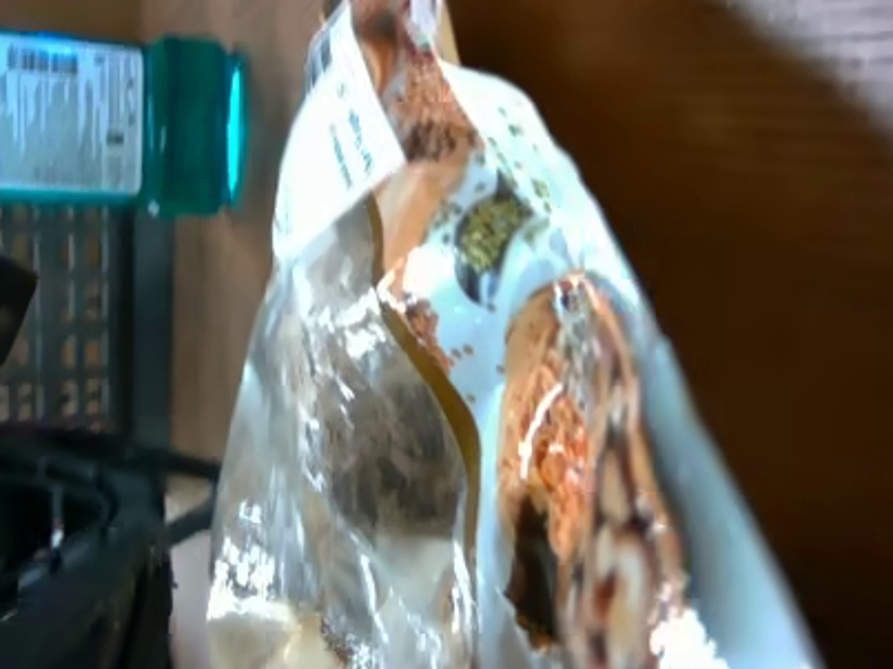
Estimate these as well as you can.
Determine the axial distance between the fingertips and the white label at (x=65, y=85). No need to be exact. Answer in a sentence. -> The gripper's remaining advance to be level with the white label at (x=65, y=85) is 0.20 metres.
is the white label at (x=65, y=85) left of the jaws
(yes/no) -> Yes.
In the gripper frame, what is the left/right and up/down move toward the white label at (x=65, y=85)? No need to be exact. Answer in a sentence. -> Aligning the claw with the white label at (x=65, y=85) in the tool frame takes 0.11 metres left and 0.03 metres up.
